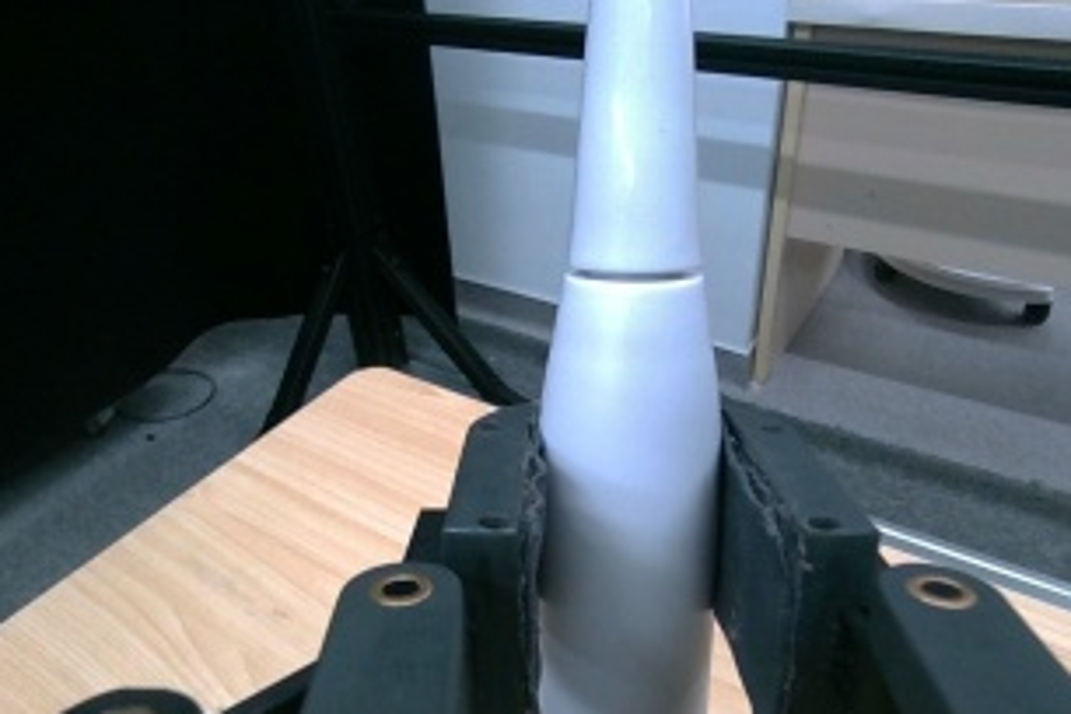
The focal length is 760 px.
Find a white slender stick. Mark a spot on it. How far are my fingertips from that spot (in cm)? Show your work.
Where the fingertips would meet: at (618, 464), depth ≈ 11.2 cm
White slender stick: at (628, 411), depth ≈ 8.6 cm
Forward = object depth - fingertip depth = 8.6 - 11.2 = -2.6 cm
Right of the fingertips ≈ -0.1 cm
Down from the fingertips ≈ -0.7 cm
Straight-line distance = sqrt(forward^2 + right^2 + down^2) = sqrt((-2.6)^2 + (-0.1)^2 + (-0.7)^2) = 2.7 cm
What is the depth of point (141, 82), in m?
1.284
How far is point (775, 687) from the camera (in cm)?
7.6
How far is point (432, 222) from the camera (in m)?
1.405
